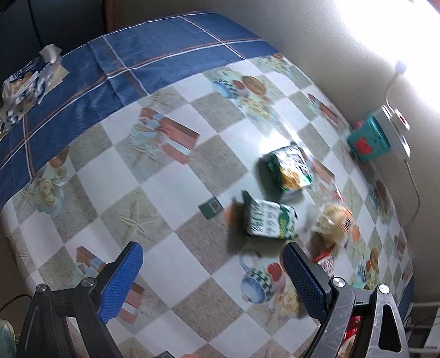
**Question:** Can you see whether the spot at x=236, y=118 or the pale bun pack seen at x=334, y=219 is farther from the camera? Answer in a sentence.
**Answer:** When the spot at x=236, y=118 and the pale bun pack seen at x=334, y=219 are compared by camera distance, the farther is the spot at x=236, y=118.

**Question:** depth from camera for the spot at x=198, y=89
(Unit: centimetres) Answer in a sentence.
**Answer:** The spot at x=198, y=89 has a depth from the camera of 27 centimetres.

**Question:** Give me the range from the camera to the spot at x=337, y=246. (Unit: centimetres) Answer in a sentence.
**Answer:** The camera sees the spot at x=337, y=246 at a depth of 21 centimetres.

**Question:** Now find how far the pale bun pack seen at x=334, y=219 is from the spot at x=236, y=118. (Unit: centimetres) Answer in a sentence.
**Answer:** The actual distance between the spot at x=236, y=118 and the pale bun pack seen at x=334, y=219 is close to 20 centimetres.

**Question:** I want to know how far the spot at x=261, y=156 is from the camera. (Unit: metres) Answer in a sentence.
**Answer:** The z-distance from the camera to the spot at x=261, y=156 is 0.26 metres.

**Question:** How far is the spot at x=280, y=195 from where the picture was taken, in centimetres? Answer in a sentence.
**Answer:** Looking through the camera, the spot at x=280, y=195 is about 25 centimetres away.

